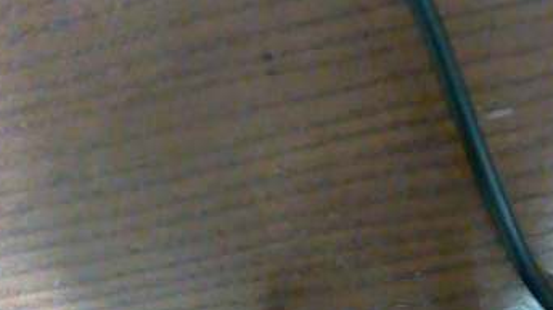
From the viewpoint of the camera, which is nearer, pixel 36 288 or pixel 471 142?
pixel 471 142

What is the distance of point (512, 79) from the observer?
0.078 metres

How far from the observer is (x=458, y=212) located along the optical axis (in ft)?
0.274

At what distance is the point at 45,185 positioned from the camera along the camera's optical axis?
0.099m

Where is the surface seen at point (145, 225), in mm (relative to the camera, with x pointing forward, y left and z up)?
(97, 23, -13)

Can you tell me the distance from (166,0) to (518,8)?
5.5 cm

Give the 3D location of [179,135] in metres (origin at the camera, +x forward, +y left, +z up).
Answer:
(0.092, 0.016, 0.003)

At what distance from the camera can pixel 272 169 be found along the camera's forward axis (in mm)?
89

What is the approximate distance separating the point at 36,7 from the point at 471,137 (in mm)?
73

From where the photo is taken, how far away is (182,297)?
9.8 cm

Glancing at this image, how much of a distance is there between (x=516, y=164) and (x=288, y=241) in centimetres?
4.1

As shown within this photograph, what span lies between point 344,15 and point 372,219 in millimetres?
34

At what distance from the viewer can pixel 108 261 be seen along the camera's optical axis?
100 millimetres

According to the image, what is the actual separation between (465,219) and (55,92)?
0.072 metres

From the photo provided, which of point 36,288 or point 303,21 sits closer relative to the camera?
point 303,21

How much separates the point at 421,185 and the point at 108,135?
5.4cm

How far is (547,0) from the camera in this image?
7.5 centimetres

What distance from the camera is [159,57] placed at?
0.090 m

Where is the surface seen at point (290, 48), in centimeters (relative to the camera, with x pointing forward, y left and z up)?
(8.5, -0.3, 1.7)

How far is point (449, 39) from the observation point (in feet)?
0.259
